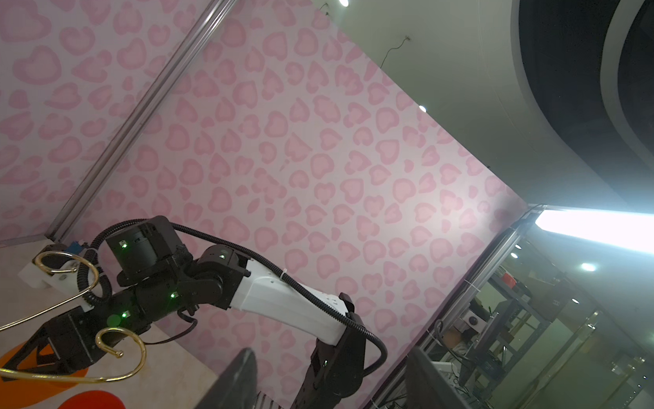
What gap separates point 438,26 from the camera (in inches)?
78.15

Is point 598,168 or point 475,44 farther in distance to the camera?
point 598,168

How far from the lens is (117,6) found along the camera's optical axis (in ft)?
1.764

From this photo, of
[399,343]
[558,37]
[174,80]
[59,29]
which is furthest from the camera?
[558,37]

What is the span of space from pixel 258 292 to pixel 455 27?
2242 mm

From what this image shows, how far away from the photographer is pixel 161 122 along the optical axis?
75.8cm

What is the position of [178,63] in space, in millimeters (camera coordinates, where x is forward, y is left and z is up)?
(726, 400, 355)

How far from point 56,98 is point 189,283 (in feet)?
1.692

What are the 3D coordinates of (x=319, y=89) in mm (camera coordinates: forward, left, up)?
(772, 22, 309)

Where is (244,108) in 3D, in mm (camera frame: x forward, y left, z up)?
(766, 238, 256)

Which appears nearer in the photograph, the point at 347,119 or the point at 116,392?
the point at 116,392

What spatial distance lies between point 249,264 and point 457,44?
7.508 feet

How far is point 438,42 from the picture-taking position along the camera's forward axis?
6.906ft

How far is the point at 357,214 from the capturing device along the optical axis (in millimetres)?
795

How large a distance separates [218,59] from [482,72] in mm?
2069

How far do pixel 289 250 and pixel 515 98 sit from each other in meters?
2.189

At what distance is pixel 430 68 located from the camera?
2.377m

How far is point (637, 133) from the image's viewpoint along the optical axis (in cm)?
157.7

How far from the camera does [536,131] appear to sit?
215.5cm

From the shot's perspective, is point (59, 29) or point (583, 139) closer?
point (59, 29)

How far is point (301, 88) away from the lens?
0.770m

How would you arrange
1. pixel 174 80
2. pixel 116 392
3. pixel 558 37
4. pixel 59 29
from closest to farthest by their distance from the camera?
pixel 59 29
pixel 116 392
pixel 174 80
pixel 558 37

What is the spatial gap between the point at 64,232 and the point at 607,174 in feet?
10.739
